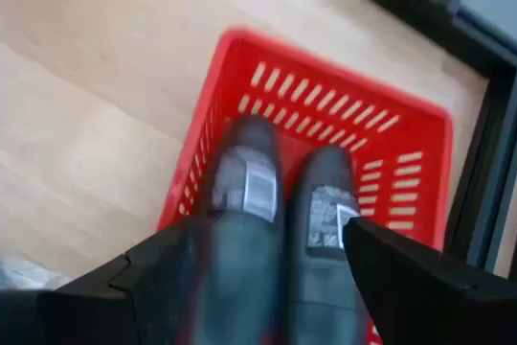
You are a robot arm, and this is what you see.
In the end effector's own frame, reaching the red bin @ (410, 144) takes a move of 72 millimeters to the right, 17 millimeters up and 52 millimeters forward.
